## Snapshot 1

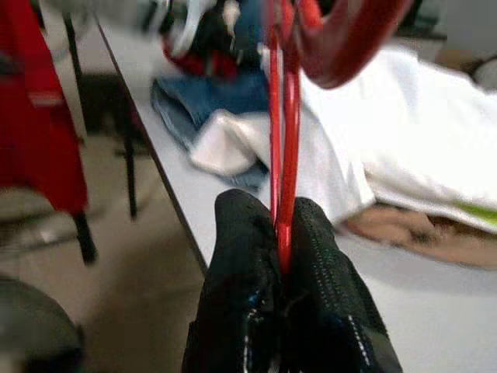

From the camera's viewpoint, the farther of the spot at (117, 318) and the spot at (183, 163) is the spot at (117, 318).
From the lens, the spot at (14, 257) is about 914 millimetres away.
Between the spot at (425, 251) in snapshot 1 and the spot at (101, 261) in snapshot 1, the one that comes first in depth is the spot at (425, 251) in snapshot 1.
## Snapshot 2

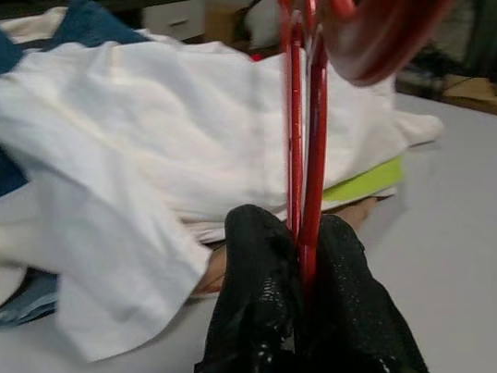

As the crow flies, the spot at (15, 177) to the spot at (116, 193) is 123 millimetres.
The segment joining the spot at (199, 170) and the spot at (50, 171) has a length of 86 millimetres.
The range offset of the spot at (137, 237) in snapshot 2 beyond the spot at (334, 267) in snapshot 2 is 130 millimetres.
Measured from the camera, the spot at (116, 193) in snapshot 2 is 208 millimetres away.
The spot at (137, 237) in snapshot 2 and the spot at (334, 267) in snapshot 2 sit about 150 millimetres from each other.
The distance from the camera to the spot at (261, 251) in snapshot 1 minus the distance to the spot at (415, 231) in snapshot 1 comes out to -196 millimetres.
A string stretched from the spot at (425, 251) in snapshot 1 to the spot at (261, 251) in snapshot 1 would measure 243 millimetres.
